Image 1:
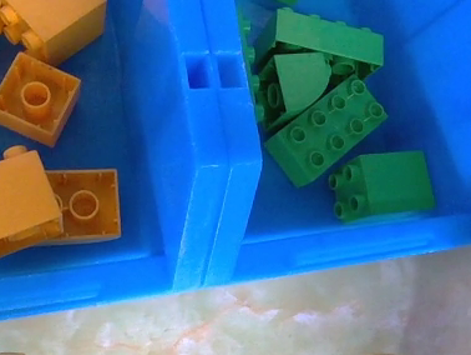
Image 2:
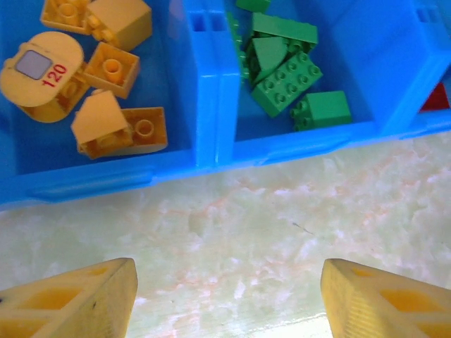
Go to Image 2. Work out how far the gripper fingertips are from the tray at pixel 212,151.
92 millimetres
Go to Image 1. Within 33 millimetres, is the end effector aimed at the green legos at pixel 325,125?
no
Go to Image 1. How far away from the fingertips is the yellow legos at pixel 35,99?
176 millimetres
